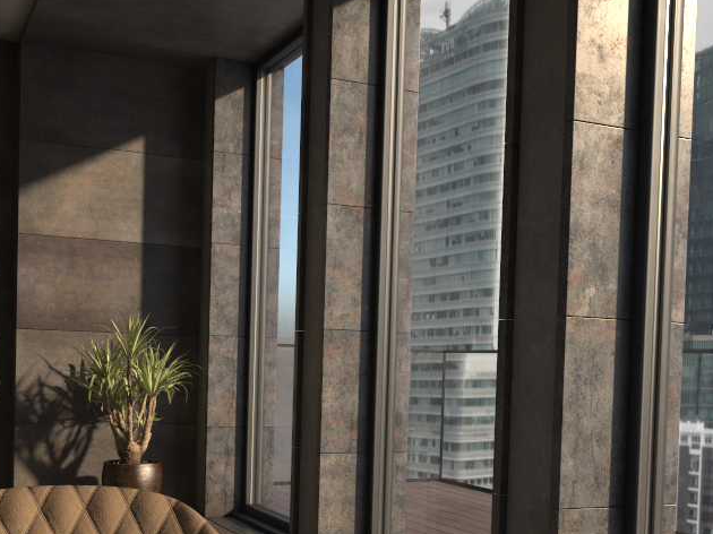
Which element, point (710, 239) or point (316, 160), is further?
point (316, 160)

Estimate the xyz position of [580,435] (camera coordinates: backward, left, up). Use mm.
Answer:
(-3091, -702, -525)

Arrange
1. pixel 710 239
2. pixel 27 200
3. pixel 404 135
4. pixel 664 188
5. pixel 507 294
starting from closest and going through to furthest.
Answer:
pixel 710 239 < pixel 664 188 < pixel 507 294 < pixel 404 135 < pixel 27 200

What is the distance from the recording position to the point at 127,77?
22.3 ft

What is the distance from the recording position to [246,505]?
6.48 metres

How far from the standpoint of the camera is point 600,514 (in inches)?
122

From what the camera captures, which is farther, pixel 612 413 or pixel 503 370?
pixel 503 370

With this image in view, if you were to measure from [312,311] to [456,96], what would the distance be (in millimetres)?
1302

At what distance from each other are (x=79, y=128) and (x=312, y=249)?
2.35 m

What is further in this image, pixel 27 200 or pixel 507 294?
pixel 27 200

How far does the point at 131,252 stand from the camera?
6719 mm

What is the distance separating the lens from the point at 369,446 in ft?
15.9

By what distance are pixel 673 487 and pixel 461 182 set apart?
5.78ft

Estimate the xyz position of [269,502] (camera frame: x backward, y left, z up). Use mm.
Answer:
(-6192, 549, -1486)

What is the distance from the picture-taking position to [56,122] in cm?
659

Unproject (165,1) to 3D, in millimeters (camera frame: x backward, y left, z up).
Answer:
(-5773, 1051, 1446)

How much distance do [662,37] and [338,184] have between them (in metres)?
1.99

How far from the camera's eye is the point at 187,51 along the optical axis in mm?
6644

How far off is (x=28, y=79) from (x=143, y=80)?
73 centimetres

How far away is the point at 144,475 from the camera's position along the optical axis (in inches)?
239

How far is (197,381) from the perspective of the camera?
683cm

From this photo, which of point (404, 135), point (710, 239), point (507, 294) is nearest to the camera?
point (710, 239)

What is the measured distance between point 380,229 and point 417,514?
1395 millimetres
